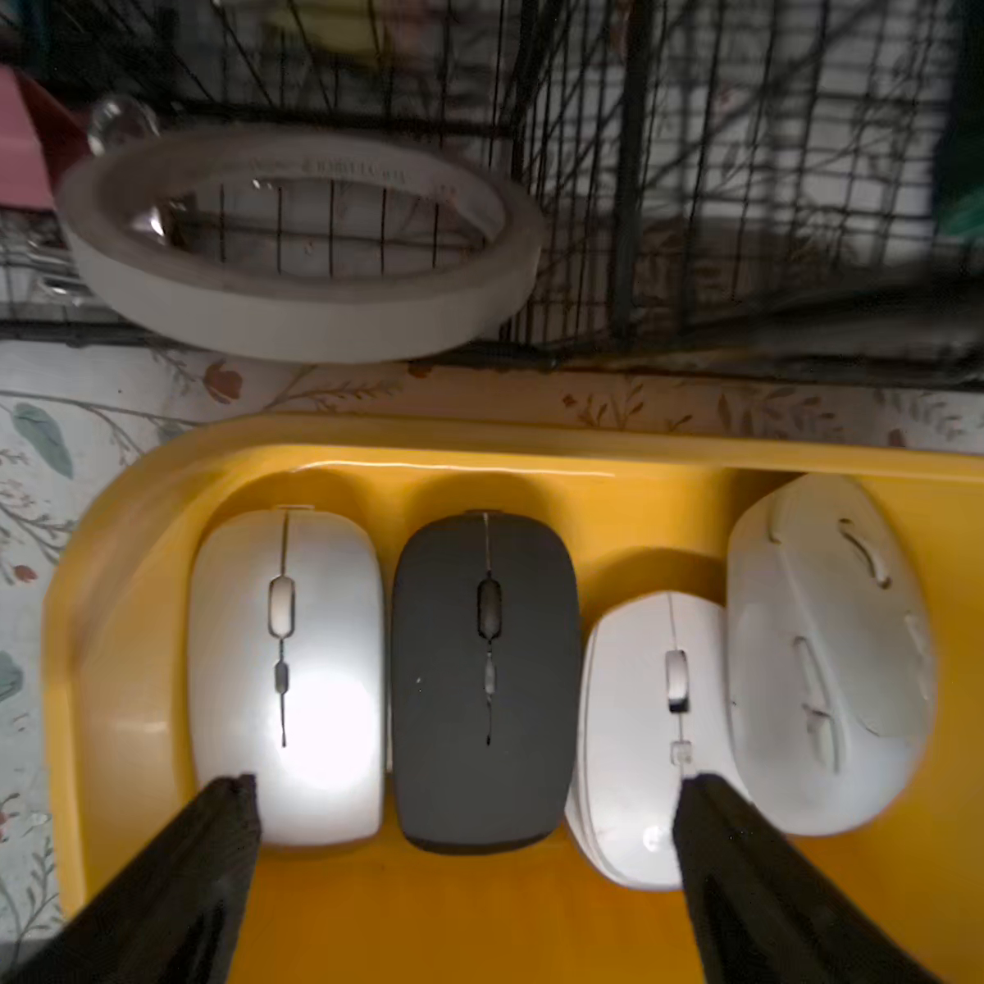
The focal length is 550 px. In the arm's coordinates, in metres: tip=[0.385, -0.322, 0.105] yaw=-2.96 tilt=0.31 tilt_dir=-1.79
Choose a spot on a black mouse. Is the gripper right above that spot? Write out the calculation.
Black mouse: at (487, 681)
Spot straight below the gripper: (430, 638)
Offset right in the image ≈ 0.016 m
Offset up in the image ≈ -0.013 m
Image right, in the arm's axes = (cos(yaw), sin(yaw)) = (cos(-2.96), sin(-2.96)) = (-0.984, -0.181)
Image up, in the arm's axes = (-sin(yaw), cos(yaw)) = (0.181, -0.984)
Move = offset right × image right + offset up × image up = 0.016 × (-0.984, -0.181) + (-0.013) × (0.181, -0.984) = (-0.018, 0.010) m
Target = tip + move = (0.385, -0.322) + (-0.018, 0.010) = (0.367, -0.312) m
Length of the move = √((-0.018)² + 0.010²) = 0.021 m
Lined up (within 0.02 m)? 0.021 ≥ 0.02, so no
